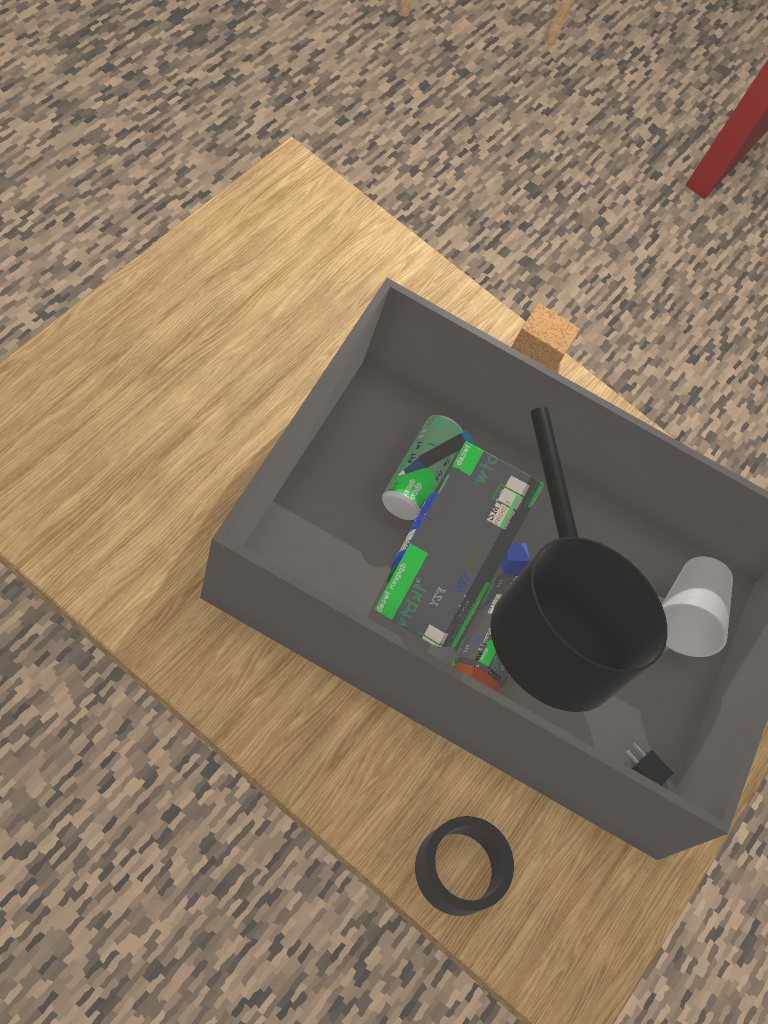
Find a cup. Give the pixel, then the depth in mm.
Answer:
(705, 594), 1368 mm

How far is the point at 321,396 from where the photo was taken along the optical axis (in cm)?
132.1

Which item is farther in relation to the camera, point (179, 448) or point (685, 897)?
point (179, 448)

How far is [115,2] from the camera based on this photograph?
270.6 centimetres

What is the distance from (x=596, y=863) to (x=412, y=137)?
190.8cm

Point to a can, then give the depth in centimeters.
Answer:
(422,481), 140.5 centimeters

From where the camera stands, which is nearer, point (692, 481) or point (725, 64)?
point (692, 481)

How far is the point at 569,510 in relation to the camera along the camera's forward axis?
1312 millimetres

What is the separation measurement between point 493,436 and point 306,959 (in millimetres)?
960

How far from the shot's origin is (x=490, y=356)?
139.0cm

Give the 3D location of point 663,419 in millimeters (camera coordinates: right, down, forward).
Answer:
(606, -201, 2532)

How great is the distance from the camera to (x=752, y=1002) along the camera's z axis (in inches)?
80.22

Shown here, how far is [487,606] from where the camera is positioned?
1354mm

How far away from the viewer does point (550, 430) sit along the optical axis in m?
1.352

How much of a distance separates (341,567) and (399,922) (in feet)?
2.804

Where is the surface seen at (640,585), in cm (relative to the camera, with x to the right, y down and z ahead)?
(28.8, 8.3, 131.1)

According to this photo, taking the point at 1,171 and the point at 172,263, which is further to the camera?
the point at 1,171

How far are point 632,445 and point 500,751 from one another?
0.399 meters

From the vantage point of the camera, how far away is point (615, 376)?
255.4cm
